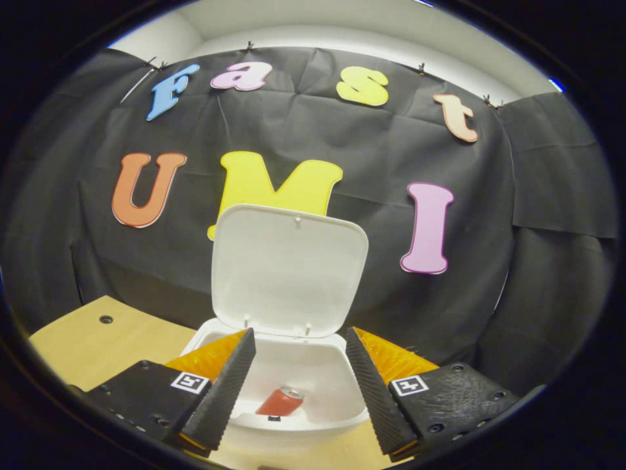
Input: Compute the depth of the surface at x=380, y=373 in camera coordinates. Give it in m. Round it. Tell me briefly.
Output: The surface at x=380, y=373 has a depth from the camera of 0.08 meters.
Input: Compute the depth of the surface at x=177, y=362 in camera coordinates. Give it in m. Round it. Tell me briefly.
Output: The surface at x=177, y=362 has a depth from the camera of 0.07 meters.
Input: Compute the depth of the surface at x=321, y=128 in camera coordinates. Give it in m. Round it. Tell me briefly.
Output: The surface at x=321, y=128 has a depth from the camera of 0.56 meters.
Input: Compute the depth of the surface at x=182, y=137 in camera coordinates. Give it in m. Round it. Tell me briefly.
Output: The surface at x=182, y=137 has a depth from the camera of 0.52 meters.
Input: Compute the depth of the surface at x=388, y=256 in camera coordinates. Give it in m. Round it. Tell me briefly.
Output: The surface at x=388, y=256 has a depth from the camera of 0.55 meters.
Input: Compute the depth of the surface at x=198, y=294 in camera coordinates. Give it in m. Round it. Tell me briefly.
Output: The surface at x=198, y=294 has a depth from the camera of 0.53 meters.
